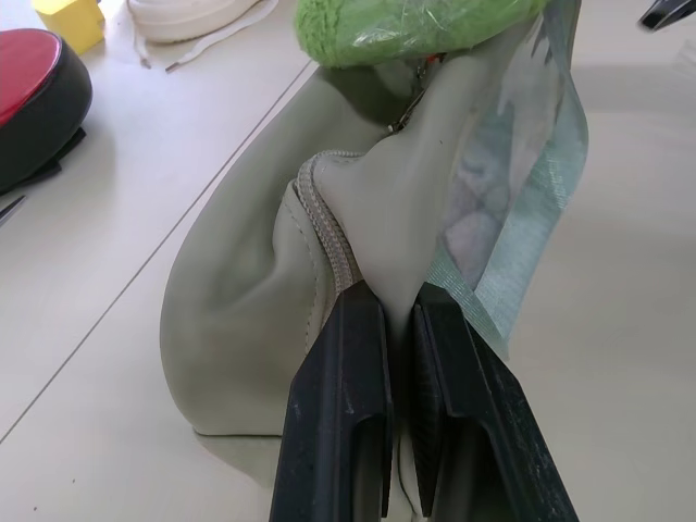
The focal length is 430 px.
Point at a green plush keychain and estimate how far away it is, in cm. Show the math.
Pixel: (344, 33)
Endpoints: (297, 33), (498, 33)
Apparent span = 498 − 297 = 201 px
True span ≈ 5.6 cm
Distance = focal length × true span / apparent span = 430 × 5.6 / 201 = 12.0 cm
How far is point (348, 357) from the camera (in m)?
0.07
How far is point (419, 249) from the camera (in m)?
0.08
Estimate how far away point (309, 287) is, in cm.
10.2
